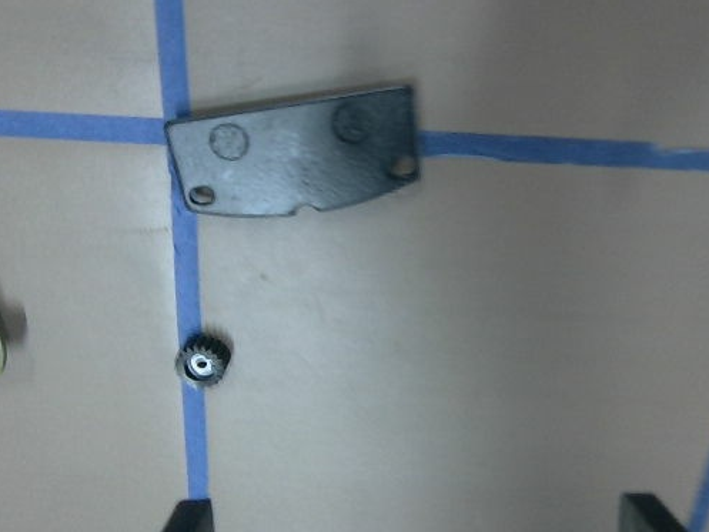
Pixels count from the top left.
**Tell me the distance from the viewpoint to point column 612, row 10. (Unit: centimetres) A rough figure will do.**
23 cm

**Find the depth of point column 692, row 151. (Unit: centimetres) A rough figure will do.**
25 cm

**Quick one: depth of point column 117, row 391, in centimetres? A rough figure will do.**
30 cm

**Which would the camera see as farther away: point column 64, row 273 or point column 161, row 44?**
Point column 64, row 273

**Depth of point column 559, row 477 from the viewer, in centimetres? A rough figure will do.**
31 cm

**I'd like the distance from the camera to point column 524, row 204. (Unit: centimetres) A rough figure will do.**
26 cm

